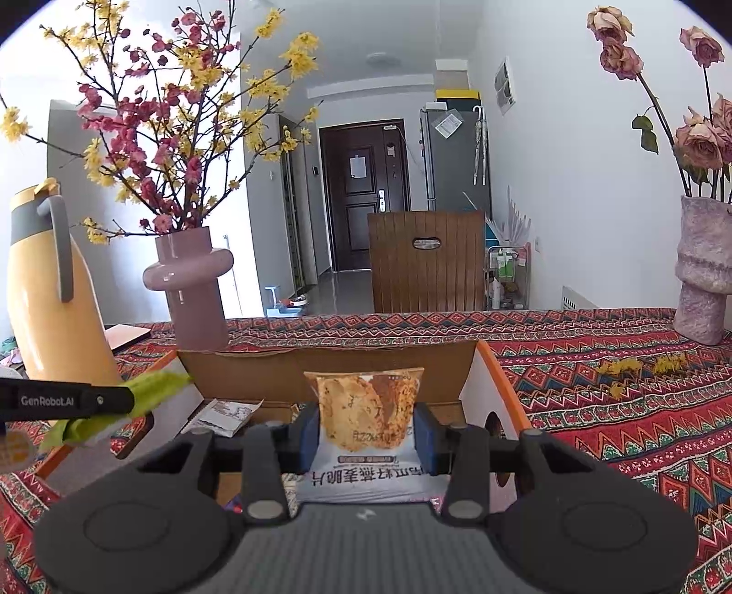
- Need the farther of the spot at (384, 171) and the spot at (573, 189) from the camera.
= spot at (384, 171)
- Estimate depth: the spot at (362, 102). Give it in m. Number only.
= 3.7
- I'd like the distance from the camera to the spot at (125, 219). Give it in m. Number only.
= 2.7
